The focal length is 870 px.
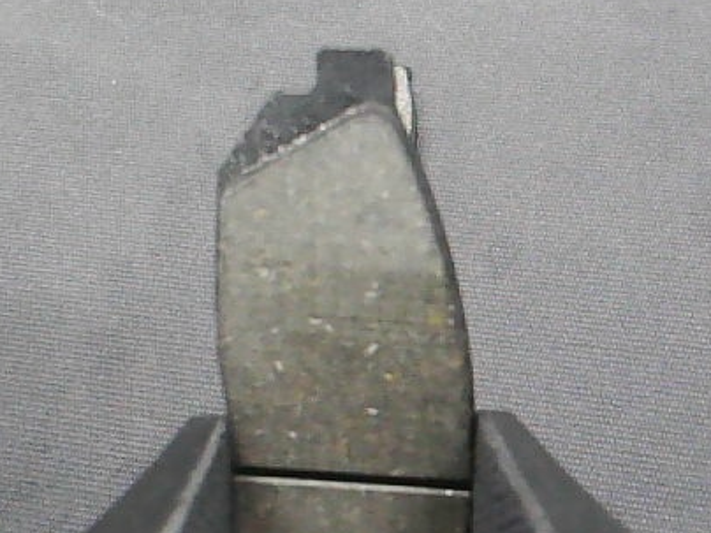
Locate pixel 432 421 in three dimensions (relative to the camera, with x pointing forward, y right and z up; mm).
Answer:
(115, 10, -20)

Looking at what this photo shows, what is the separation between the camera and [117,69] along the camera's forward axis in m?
0.428

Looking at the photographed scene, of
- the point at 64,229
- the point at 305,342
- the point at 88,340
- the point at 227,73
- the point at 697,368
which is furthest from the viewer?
the point at 227,73

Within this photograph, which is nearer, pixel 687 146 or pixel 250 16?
pixel 687 146

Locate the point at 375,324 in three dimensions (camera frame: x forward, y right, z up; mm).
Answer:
(114, 3, -8)

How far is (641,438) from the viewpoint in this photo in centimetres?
32.1

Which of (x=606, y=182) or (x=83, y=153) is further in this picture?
(x=83, y=153)

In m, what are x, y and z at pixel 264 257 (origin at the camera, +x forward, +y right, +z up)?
(0.113, -0.012, 0.001)

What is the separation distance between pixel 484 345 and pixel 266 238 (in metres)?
0.242

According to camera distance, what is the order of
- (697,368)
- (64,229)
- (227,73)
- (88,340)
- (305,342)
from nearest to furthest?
(305,342), (697,368), (88,340), (64,229), (227,73)

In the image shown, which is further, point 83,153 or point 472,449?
point 83,153

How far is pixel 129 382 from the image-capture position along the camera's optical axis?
1.161 feet

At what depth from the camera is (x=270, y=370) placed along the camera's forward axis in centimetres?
11.5

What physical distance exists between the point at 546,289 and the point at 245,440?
25.2cm

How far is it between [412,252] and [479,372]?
234mm

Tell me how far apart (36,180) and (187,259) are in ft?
0.289

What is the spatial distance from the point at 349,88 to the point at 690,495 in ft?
0.826

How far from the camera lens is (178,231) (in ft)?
1.252

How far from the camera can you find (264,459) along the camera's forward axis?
0.117m

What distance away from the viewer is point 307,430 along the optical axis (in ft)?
0.380

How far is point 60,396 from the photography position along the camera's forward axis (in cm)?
35.5

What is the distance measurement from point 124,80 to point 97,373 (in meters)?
0.151

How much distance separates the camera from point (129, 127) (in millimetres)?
411
